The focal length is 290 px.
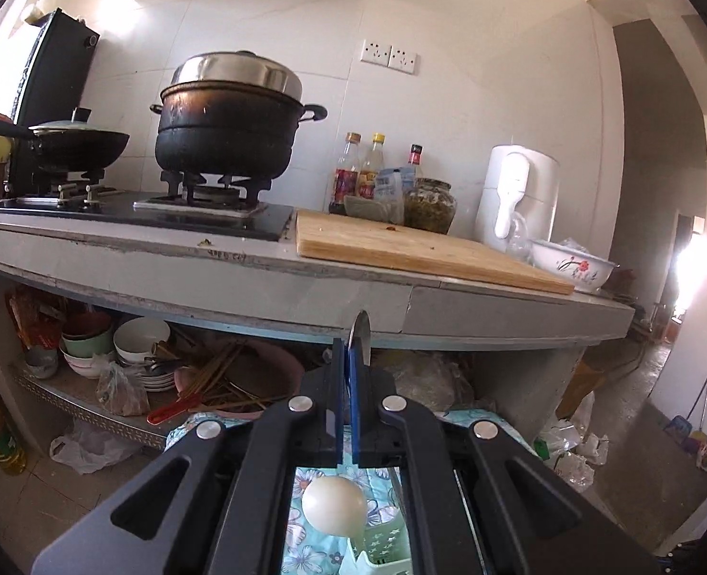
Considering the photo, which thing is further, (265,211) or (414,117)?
(414,117)

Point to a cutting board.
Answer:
(417, 248)

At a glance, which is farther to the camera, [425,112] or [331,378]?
[425,112]

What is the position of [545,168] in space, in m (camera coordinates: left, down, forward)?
(-0.513, -0.309, 0.608)

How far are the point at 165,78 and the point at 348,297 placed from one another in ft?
3.06

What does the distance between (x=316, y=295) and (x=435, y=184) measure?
48.4 centimetres

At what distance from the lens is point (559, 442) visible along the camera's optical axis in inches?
24.41

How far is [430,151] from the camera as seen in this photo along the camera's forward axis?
2.686 ft

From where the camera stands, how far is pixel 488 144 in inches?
32.98

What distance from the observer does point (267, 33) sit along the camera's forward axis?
61.4 cm

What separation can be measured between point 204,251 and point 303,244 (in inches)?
4.02

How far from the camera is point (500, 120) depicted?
81.3 cm

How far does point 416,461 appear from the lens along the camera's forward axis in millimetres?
58

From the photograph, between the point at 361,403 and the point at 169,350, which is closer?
the point at 361,403

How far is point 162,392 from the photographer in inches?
20.56

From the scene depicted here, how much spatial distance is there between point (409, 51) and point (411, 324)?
0.88 meters

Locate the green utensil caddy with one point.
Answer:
[379,563]

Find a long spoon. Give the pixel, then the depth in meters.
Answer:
(333, 505), 0.197 meters

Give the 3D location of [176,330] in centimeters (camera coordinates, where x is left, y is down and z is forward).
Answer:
(42.6, 10.9, 61.2)

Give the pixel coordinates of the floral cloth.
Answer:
(307, 559)

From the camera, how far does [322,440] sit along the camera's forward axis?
0.07 m
